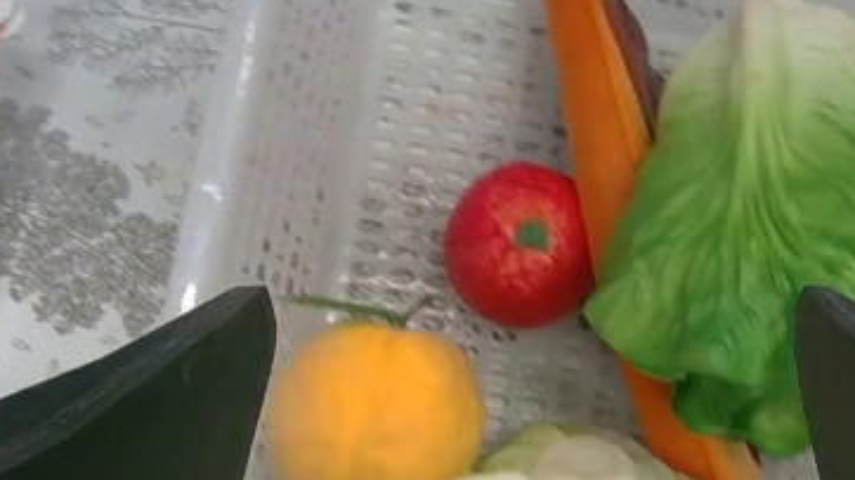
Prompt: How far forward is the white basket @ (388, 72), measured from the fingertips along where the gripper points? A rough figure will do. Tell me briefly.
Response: About 23 cm, forward only.

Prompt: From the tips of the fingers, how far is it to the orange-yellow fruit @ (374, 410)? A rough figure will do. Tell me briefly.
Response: About 17 cm.

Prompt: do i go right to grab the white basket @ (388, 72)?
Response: no

